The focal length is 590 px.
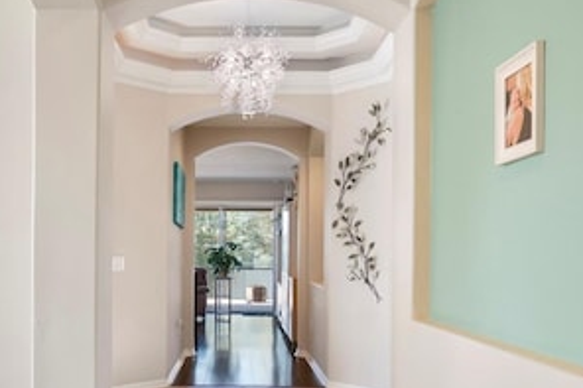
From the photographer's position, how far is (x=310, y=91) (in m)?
5.54

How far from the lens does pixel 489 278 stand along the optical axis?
2.17 m

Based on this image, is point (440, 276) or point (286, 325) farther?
point (286, 325)

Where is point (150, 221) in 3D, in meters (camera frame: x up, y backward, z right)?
(-0.25, -5.17, -1.26)

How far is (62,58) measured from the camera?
9.23 feet

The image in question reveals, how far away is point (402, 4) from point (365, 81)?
2331mm

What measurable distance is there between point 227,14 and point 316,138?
2.17 metres

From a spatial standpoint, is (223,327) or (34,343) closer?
(34,343)

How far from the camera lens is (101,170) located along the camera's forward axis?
285 centimetres

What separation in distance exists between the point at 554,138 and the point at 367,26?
329 centimetres

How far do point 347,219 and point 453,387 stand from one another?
314 cm

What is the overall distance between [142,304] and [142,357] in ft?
1.53

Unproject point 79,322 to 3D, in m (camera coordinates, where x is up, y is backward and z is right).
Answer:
(-0.61, -2.68, -1.01)

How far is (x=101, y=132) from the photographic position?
9.36 feet

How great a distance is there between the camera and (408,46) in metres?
3.05

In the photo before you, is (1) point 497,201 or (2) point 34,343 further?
(2) point 34,343

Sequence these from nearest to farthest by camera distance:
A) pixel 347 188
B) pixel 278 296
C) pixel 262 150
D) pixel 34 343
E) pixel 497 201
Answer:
pixel 497 201 < pixel 34 343 < pixel 347 188 < pixel 262 150 < pixel 278 296

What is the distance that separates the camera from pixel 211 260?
11.4m

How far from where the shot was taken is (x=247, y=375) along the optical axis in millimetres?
5776

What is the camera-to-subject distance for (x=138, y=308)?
501 cm

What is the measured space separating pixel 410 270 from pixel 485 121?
844 mm

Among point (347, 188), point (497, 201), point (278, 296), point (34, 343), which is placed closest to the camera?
point (497, 201)

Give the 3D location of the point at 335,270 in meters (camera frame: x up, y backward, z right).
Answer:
(-0.71, -5.46, 0.38)
